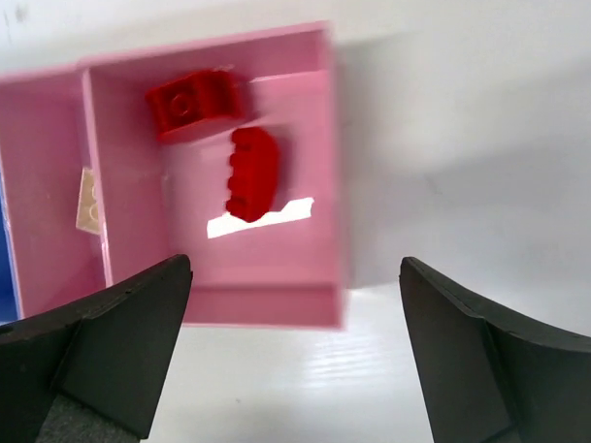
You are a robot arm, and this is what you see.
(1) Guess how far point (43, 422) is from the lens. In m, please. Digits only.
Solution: 0.072
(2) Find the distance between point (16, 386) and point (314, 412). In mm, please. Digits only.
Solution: 276
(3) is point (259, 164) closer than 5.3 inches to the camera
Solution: No.
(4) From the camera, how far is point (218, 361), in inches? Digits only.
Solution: 12.5
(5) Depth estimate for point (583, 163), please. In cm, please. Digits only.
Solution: 23.5
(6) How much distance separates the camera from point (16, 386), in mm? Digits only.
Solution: 64
